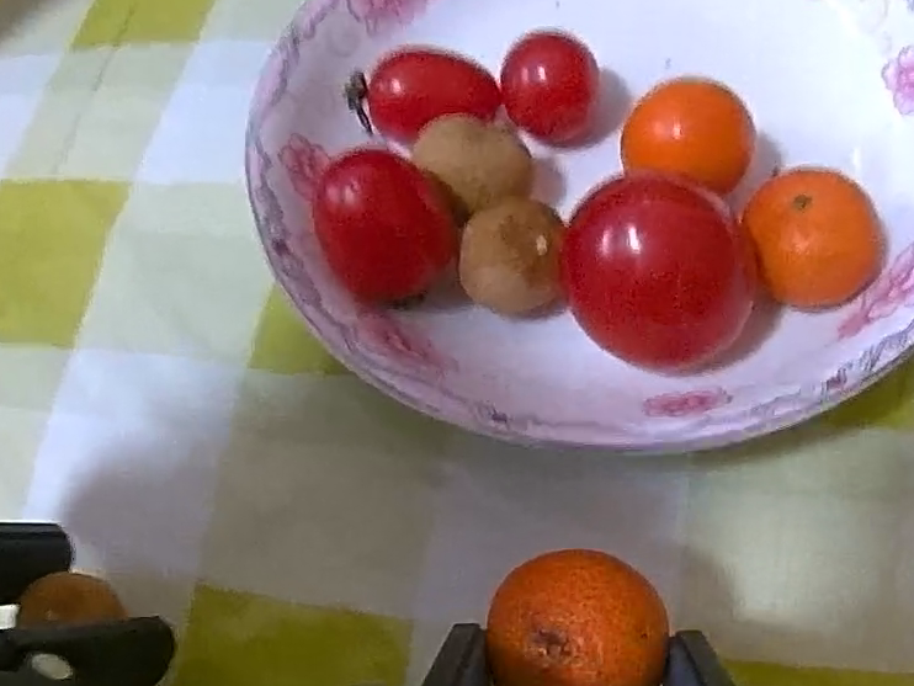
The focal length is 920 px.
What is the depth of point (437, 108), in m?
0.220
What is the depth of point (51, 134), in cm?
25.9
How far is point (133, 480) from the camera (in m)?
0.217
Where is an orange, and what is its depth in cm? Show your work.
Location: (574, 625)
Opposite edges: (487, 637), (667, 637)
Apparent span = 667 − 487 = 180 px
Actual span ≈ 2.8 cm
Depth = focal length × actual span ÷ apparent span = 920 × 2.8 ÷ 180 = 14.3 cm
